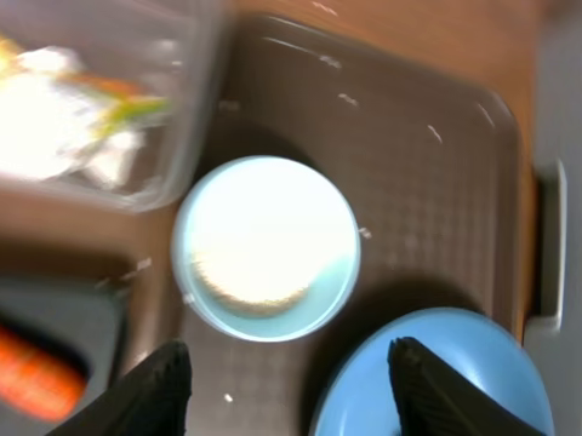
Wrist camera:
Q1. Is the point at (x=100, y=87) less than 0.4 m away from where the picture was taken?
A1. yep

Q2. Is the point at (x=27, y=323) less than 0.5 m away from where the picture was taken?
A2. yep

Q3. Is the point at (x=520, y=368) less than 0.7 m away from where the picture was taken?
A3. yep

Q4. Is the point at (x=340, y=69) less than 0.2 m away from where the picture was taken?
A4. nope

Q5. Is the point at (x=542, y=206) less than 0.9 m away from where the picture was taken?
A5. yep

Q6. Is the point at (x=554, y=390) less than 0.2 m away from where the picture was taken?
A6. nope

